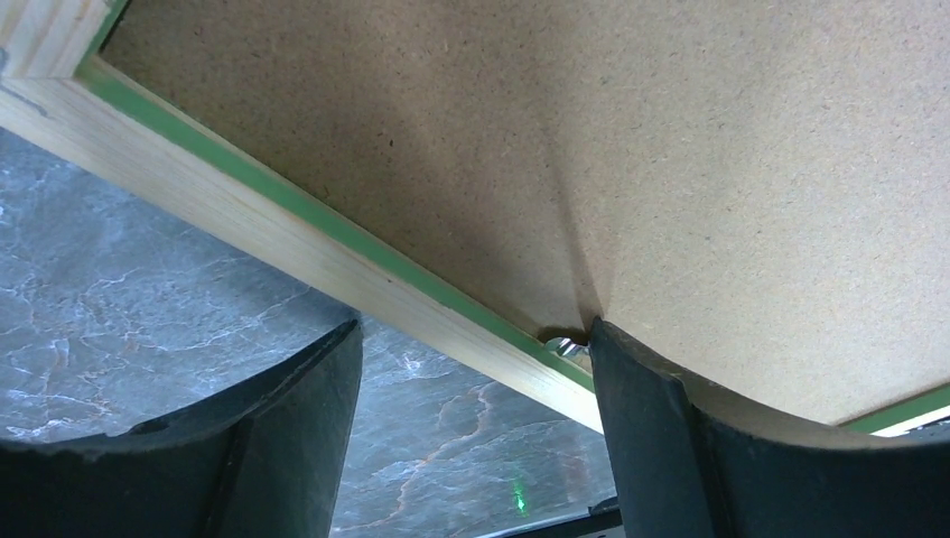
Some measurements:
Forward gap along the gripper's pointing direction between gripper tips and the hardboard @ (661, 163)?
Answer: 17mm
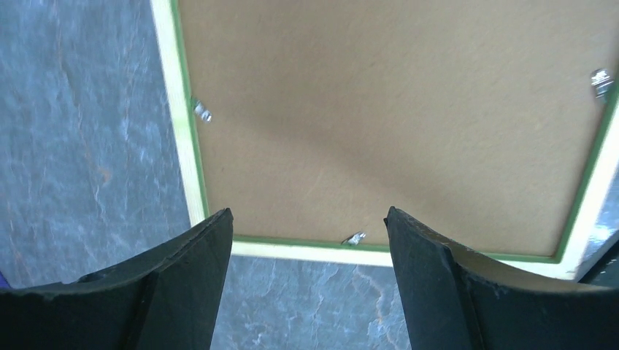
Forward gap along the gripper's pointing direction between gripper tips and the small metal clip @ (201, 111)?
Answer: 134mm
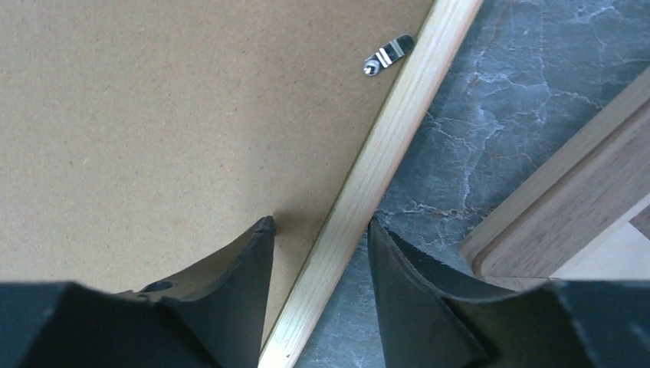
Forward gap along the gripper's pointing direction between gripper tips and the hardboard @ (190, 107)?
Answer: 42mm
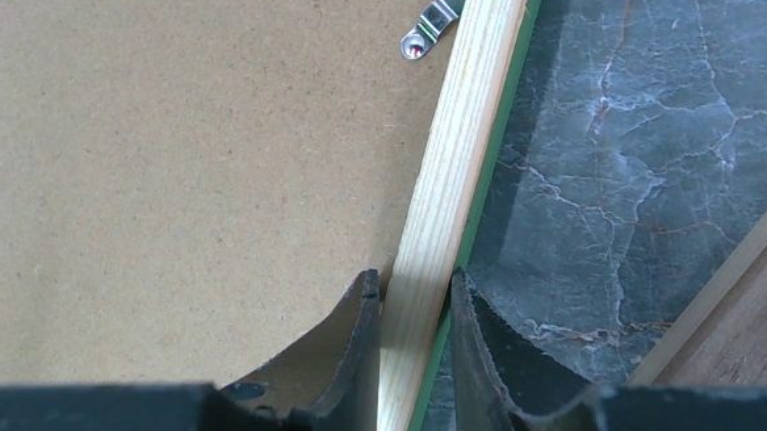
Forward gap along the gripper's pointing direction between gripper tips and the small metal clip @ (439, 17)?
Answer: 56mm
